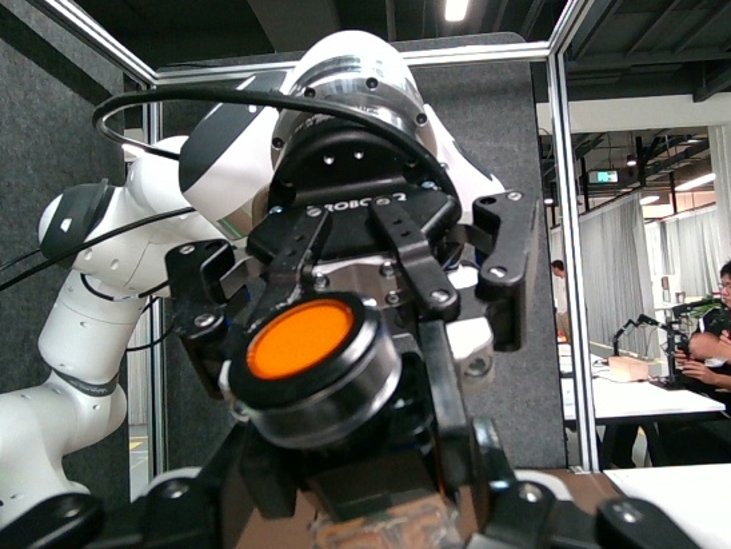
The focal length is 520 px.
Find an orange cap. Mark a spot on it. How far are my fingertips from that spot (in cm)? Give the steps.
Where the fingertips would meet: pixel (372, 440), depth ≈ 16.4 cm
Orange cap: pixel (303, 337), depth ≈ 11.0 cm
Ahead = object depth - fingertip depth = 11.0 - 16.4 = -5.4 cm
Right of the fingertips ≈ -1.1 cm
Down from the fingertips ≈ -4.2 cm
Total distance = √(ahead² + right² + down²) = √((-5.4)² + (-1.1)² + (-4.2)²) = 6.9 cm
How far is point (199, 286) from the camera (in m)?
0.166
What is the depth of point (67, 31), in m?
1.212
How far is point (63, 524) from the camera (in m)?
0.100
